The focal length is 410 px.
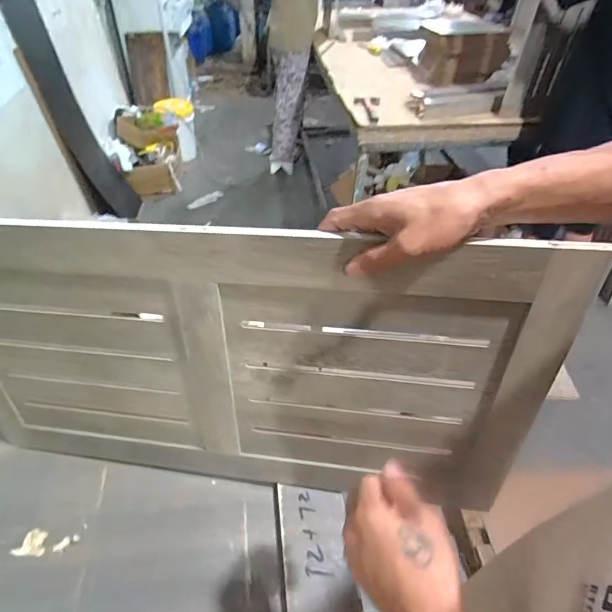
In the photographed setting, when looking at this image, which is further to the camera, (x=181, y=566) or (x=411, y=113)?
(x=411, y=113)

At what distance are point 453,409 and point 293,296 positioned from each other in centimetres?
23.5

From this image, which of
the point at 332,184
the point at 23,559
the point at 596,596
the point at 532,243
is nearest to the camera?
the point at 596,596

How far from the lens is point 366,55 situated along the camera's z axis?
2384 millimetres

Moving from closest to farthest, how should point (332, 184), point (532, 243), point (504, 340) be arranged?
point (532, 243) → point (504, 340) → point (332, 184)

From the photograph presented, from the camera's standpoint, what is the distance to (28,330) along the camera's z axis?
19.60 inches

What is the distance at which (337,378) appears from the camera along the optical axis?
479 millimetres

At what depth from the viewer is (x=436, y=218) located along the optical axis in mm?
333

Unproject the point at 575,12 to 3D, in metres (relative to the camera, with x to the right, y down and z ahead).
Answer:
(0.795, -0.865, 1.348)

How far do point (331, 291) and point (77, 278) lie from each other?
0.28m

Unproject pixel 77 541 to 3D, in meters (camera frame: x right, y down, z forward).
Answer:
(-0.326, 0.336, 0.533)

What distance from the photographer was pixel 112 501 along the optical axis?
0.57 m

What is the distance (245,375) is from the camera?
493 millimetres

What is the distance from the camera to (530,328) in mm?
414

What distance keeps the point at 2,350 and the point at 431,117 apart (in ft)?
5.17

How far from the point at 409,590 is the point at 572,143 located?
196.2 cm

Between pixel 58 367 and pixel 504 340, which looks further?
pixel 58 367

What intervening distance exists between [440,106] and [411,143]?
0.17 m

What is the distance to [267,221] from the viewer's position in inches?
114.12

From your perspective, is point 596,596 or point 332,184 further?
point 332,184

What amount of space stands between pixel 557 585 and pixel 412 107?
1703 millimetres

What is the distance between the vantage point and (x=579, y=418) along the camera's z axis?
5.712ft

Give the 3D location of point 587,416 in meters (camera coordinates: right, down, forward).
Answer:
(1.158, 0.466, 1.734)
